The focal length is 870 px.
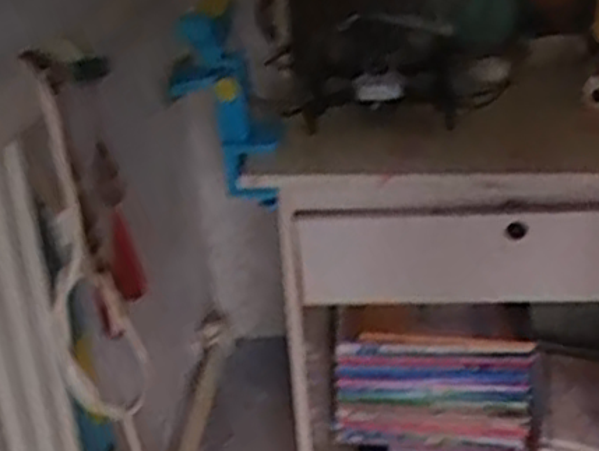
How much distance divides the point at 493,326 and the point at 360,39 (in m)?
0.479

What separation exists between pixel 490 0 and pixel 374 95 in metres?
0.345

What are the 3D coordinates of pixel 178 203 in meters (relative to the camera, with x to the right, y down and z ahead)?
(-0.208, -0.038, 1.483)

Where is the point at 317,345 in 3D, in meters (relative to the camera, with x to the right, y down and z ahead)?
(0.027, 0.182, 1.316)

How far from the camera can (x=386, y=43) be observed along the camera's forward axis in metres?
1.180

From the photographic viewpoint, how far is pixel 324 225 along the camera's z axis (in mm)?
989

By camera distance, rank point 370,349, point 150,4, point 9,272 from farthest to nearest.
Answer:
1. point 370,349
2. point 150,4
3. point 9,272

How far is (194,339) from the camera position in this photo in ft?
4.935

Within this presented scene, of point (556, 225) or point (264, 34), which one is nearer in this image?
point (556, 225)

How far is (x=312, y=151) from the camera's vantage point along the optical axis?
999 millimetres

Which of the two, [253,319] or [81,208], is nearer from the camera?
[81,208]

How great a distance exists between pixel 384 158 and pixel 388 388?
45.8 centimetres

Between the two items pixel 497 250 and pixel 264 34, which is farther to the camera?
pixel 264 34

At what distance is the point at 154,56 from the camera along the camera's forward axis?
1129mm

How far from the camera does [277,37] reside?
3.867ft

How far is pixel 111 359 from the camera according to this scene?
3.964 ft

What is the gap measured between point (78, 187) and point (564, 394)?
2.715 feet

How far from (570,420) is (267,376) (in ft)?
1.902

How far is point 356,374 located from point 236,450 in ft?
1.226

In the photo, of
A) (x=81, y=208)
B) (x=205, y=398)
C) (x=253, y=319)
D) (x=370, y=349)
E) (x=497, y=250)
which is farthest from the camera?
(x=253, y=319)

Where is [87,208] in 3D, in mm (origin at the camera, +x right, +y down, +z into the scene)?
(-220, -17, 894)

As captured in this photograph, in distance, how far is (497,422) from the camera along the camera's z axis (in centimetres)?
133.9

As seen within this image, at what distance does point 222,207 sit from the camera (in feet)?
4.846
